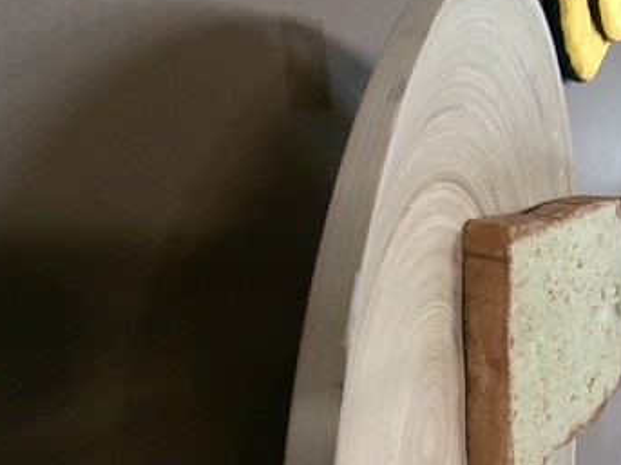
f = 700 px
Operator: What is the distance between the camera and the bread seen at (553, 337), in millimeters? Leave out the unit.
Robot: 277
Operator: What's the distance between the spot at (93, 359) and the bread seen at (553, 337), in millimeters? Leave out the unit.
Robot: 190
Operator: Work out how far the spot at (317, 330) is from the camera's viewpoint. (Unit: millimeters) Leave out the unit.
Robot: 113
Operator: Pick the farther one: the spot at (93, 359) or the spot at (506, 304).
Robot: spot at (506, 304)
Operator: distance the spot at (207, 245) and the spot at (531, 259)
(Unit: millimeters) Leave out the unit.
Robot: 128
Operator: Looking at this photo, is the spot at (531, 259) farther from the camera than the spot at (174, 321)? Answer yes or no.
Robot: yes
Operator: camera to the spot at (207, 245) distance pls
(Unit: millimeters) Leave out the unit.
Robot: 191
